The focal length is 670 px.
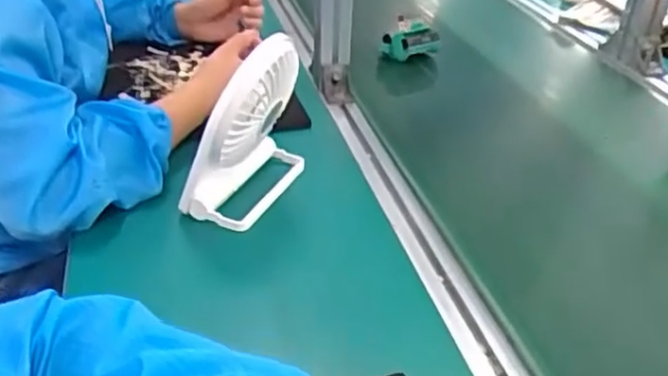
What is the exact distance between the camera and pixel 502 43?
1.30 meters

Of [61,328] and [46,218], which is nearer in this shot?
[61,328]

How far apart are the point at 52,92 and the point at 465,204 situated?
18.85 inches

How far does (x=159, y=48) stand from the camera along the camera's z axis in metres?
1.00

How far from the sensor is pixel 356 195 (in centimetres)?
70.3

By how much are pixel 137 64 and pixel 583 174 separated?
59.2cm

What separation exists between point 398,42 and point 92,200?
56.0 centimetres

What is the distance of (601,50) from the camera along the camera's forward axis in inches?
41.57

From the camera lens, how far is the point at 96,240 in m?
0.63

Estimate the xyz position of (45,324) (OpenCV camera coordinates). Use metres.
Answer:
(-0.159, 0.075, 0.358)

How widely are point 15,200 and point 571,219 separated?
57.9 centimetres

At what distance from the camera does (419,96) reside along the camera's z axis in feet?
2.91

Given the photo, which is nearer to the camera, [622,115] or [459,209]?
[459,209]

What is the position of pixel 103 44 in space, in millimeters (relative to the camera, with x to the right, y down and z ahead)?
(-307, -190, 884)

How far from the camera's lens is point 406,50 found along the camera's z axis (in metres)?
1.00

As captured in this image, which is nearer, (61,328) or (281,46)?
(61,328)

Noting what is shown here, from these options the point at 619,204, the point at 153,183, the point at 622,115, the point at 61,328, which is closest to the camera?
the point at 61,328

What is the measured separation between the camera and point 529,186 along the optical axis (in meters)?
0.81

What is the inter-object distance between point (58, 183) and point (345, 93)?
1.353ft

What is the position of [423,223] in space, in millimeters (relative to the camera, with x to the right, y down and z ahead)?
(85, 34, 652)

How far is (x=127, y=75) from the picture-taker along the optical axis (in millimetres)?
919

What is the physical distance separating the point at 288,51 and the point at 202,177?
14.0 centimetres

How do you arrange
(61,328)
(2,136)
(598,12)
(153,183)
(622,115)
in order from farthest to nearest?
(598,12)
(622,115)
(153,183)
(2,136)
(61,328)
